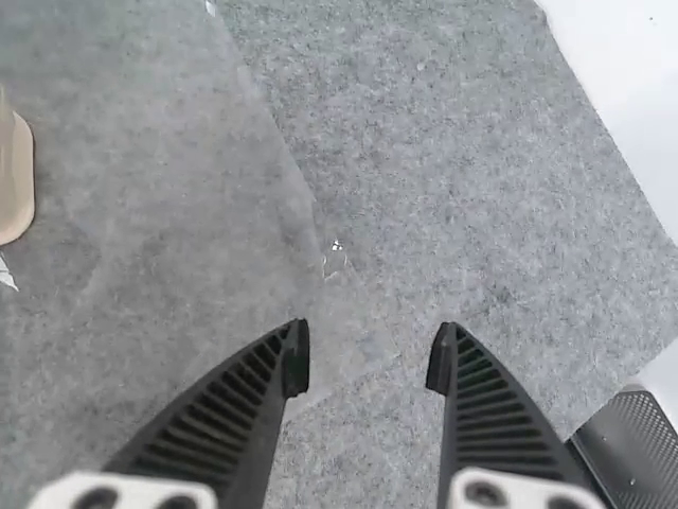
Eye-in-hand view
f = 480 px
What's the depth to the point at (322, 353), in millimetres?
267
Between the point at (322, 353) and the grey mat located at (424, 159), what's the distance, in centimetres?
15.5
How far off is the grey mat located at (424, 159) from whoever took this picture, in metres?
0.335
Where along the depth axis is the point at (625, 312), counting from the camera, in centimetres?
36.0
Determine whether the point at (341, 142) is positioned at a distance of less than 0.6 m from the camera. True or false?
true
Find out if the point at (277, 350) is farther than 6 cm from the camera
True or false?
true
